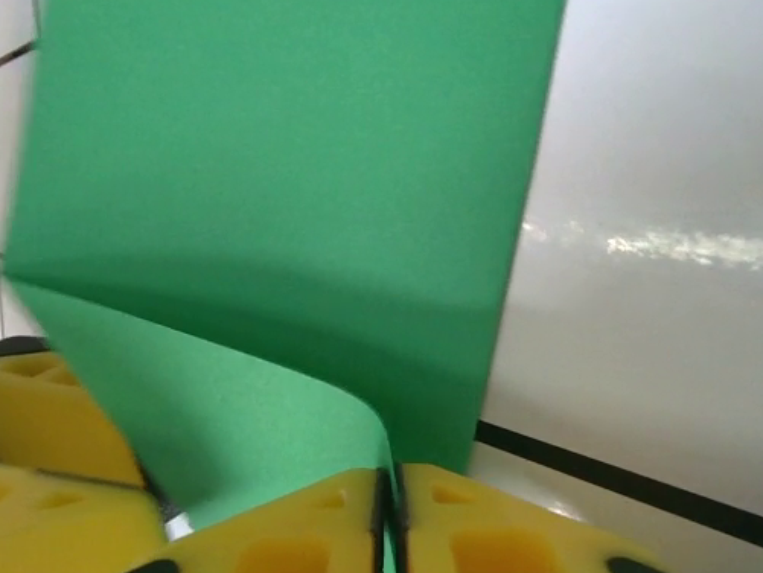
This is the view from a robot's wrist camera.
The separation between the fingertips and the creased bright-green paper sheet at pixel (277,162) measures 7.3 centimeters.
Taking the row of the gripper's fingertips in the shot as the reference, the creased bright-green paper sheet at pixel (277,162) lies above it.
